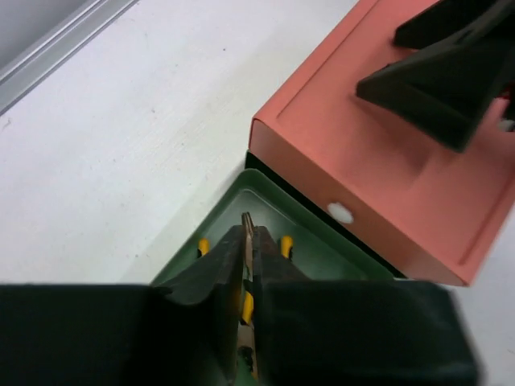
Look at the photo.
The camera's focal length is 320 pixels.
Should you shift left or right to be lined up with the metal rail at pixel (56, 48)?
Left.
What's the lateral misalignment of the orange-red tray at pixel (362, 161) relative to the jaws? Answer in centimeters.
Right 7.7 centimeters.
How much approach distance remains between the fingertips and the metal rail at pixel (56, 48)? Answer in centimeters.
Approx. 27.5 centimeters.
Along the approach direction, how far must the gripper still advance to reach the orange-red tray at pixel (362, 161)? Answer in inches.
Approx. 2.9 inches.
